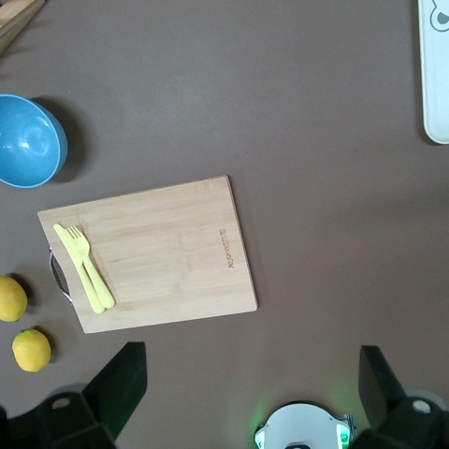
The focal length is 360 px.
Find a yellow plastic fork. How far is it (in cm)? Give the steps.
Location: (82, 245)
Opposite edges: (72, 225), (111, 307)
Size in pixels = sqrt((111 - 72)^2 + (307 - 225)^2) = 91 px
Real size: about 15.5 cm
Distance from the camera = focal length * real size / size in pixels = 360 * 15.5 / 91 = 61.3 cm
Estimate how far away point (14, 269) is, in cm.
65.0
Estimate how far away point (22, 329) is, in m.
0.689
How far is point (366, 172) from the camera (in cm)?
56.5
